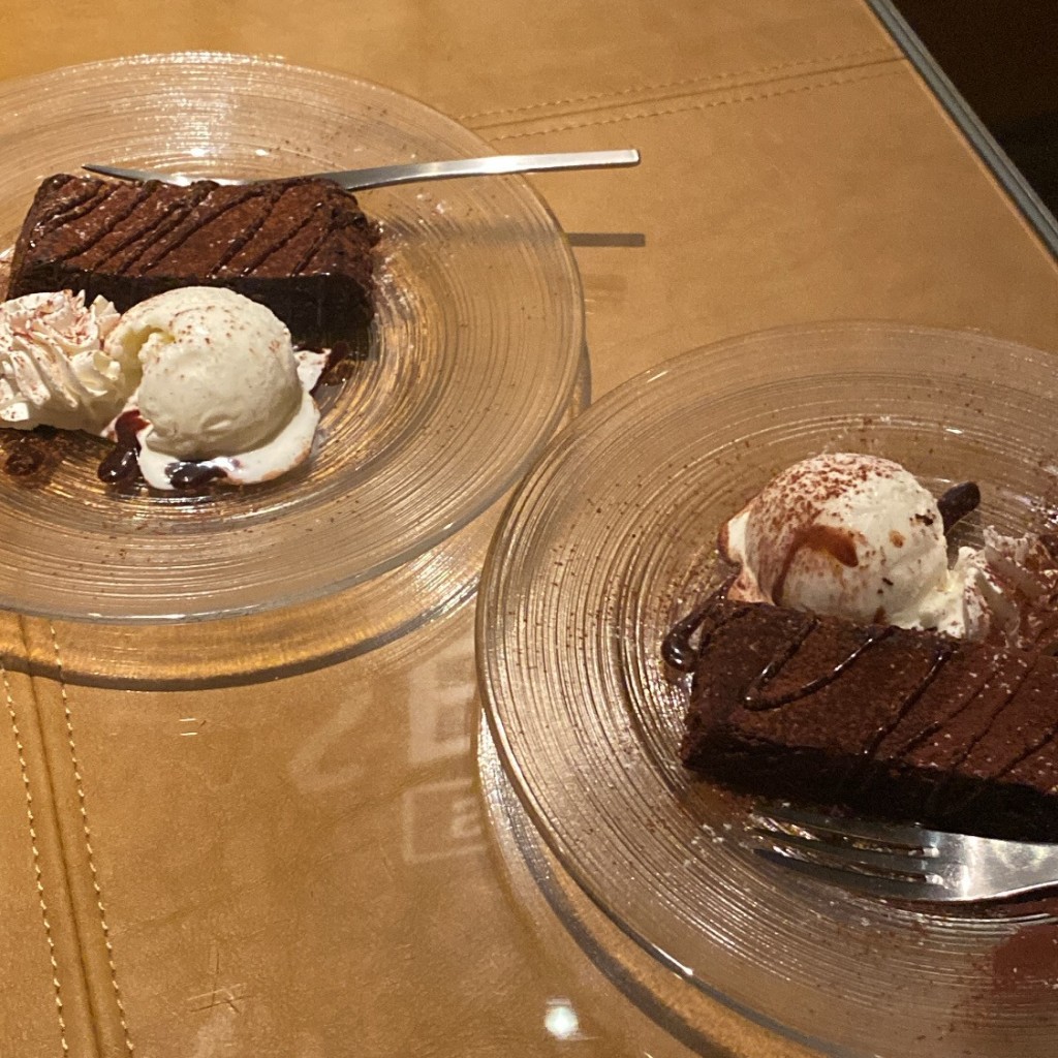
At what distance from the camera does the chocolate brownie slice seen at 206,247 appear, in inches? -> The chocolate brownie slice seen at 206,247 sits about 19 inches away.
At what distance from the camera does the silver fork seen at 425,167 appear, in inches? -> The silver fork seen at 425,167 sits about 20 inches away.
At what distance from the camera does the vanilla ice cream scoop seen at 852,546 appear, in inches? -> The vanilla ice cream scoop seen at 852,546 sits about 17 inches away.
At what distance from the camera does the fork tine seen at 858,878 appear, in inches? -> The fork tine seen at 858,878 sits about 15 inches away.
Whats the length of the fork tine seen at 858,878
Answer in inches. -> I'd say 2 inches.
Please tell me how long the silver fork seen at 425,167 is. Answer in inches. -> 7 inches or so.
